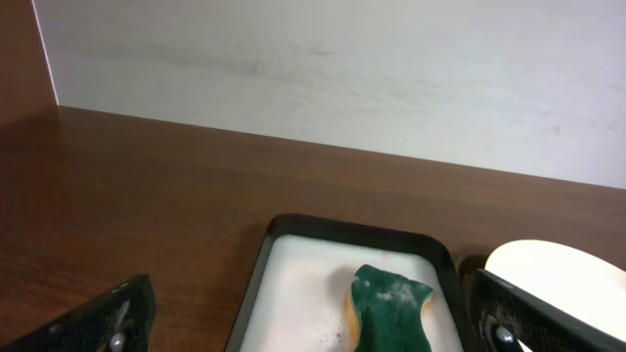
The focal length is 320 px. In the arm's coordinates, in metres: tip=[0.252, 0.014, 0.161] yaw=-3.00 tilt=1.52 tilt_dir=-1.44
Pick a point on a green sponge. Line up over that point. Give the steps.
Green sponge: at (387, 298)
Going straight down, the gripper lands: below the picture
Gap right in the picture ~ 0.080 m
Gap up in the picture ~ 0.116 m
Picture right, in the arm's axes = (cos(yaw), sin(yaw)) = (cos(-3.00), sin(-3.00)) = (-0.990, -0.141)
Picture up, in the arm's axes = (-sin(yaw), cos(yaw)) = (0.141, -0.990)
Move = gap right * picture right + gap up * picture up = 0.080 * (-0.990, -0.141) + 0.116 * (0.141, -0.990) = (-0.063, -0.126) m
Goal = tip + move = (0.252, 0.014) + (-0.063, -0.126) = (0.189, -0.112) m
Length of the move = sqrt((-0.063)**2 + (-0.126)**2) = 0.141 m
Lined up before the move (within 0.02 m)? 0.141 >= 0.02, so no
